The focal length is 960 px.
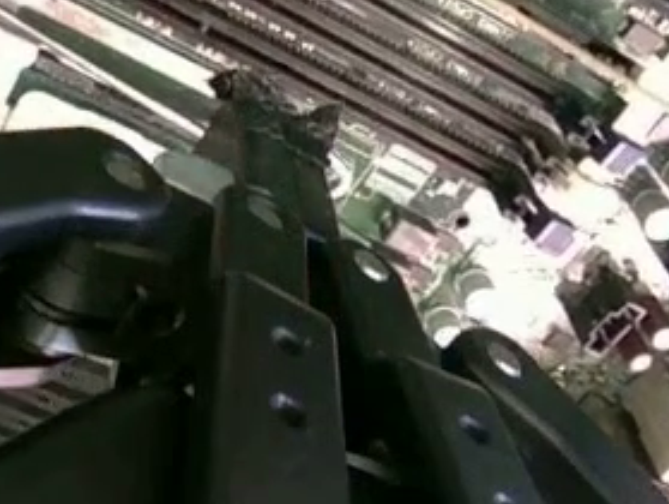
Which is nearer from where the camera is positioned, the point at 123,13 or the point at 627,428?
the point at 123,13

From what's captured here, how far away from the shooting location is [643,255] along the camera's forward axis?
8.91 inches

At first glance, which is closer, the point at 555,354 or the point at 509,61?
the point at 509,61

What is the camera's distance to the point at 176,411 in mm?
86

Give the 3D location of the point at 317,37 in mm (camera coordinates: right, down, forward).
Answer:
(-3, -41, 183)

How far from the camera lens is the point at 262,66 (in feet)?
0.612

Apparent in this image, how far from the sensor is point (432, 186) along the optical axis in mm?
210

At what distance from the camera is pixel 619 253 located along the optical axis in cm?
22.6

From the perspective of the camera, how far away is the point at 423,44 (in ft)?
0.616

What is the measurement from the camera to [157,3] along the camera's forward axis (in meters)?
0.176

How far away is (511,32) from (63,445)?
0.139 meters

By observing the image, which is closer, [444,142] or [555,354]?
[444,142]

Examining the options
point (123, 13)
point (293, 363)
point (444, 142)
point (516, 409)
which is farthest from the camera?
point (444, 142)

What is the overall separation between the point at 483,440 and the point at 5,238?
51 millimetres

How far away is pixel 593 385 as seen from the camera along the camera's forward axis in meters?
0.248

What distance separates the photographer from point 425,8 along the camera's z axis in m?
0.183

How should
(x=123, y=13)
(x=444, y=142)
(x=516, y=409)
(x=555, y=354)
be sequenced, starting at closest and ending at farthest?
(x=516, y=409) → (x=123, y=13) → (x=444, y=142) → (x=555, y=354)

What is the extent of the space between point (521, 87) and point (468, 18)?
0.059 feet

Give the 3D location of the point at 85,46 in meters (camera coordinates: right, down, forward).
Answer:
(-0.048, -0.040, 0.179)

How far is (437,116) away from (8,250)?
0.122m

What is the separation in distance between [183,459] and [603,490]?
4.8cm

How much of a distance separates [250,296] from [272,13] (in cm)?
9.8

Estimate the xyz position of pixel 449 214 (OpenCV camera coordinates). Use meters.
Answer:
(0.025, -0.008, 0.215)
